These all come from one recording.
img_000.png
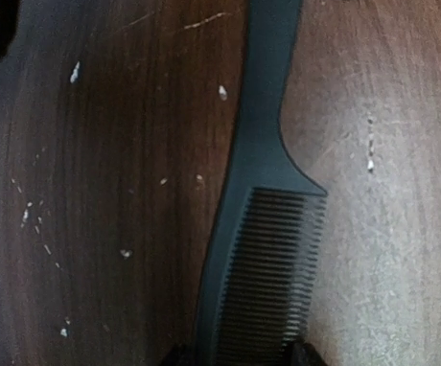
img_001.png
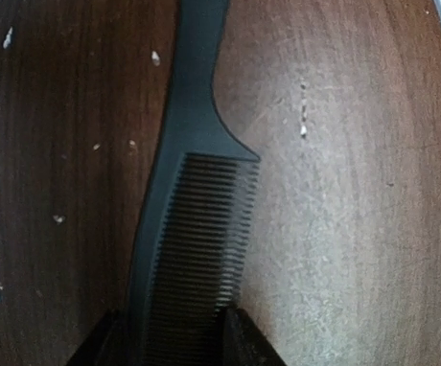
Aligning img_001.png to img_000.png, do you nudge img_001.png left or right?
Right.
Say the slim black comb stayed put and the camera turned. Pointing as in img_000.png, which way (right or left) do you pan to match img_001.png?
Right.
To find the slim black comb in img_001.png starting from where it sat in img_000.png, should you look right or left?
Left.
